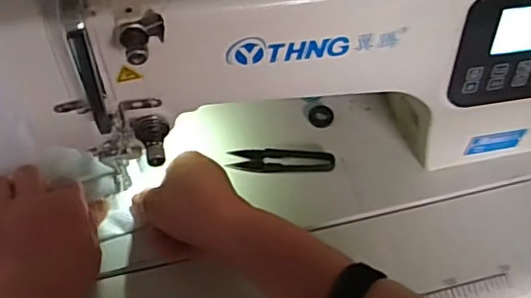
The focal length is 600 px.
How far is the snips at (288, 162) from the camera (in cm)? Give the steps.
Edges: (231, 162), (336, 160)
Physical size ≈ 9.8 cm
Size in pixels = √((336 − 231)² + (162 − 160)²) = 105 px
Depth = focal length × physical size / size in pixels = 600 × 9.8 / 105 = 56.0 cm
